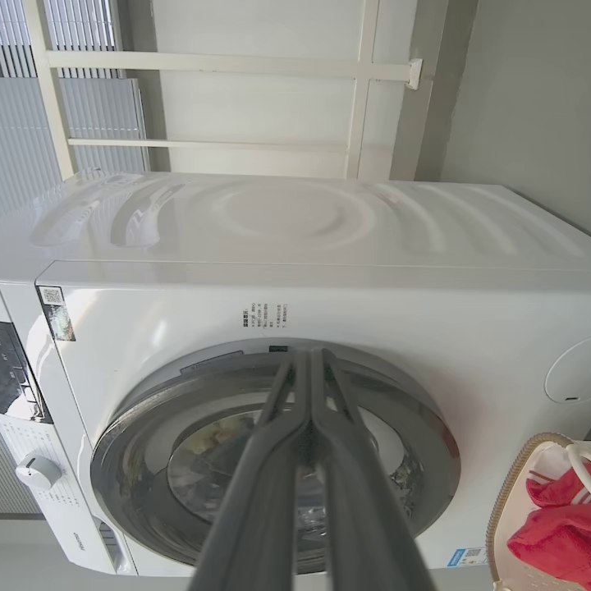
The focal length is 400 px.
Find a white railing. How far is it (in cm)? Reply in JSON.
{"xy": [361, 71], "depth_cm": 97.0}
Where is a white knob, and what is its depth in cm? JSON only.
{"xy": [37, 470], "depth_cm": 51.2}
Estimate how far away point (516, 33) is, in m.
0.707
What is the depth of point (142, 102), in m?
1.030
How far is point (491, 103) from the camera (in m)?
0.786
